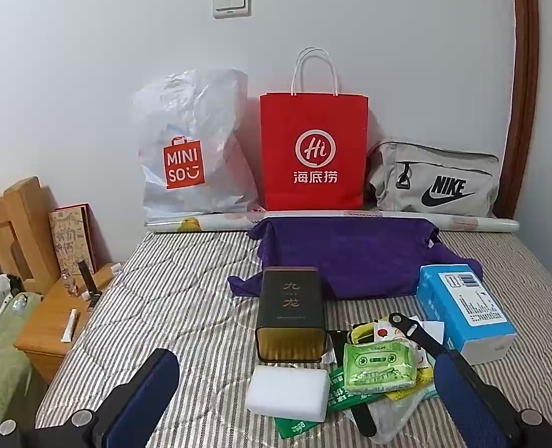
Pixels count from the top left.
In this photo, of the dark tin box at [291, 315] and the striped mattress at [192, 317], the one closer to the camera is the dark tin box.
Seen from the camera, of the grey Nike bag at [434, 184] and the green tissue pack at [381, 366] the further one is the grey Nike bag.
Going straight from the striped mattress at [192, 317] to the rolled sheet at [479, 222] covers 25.4 inches.
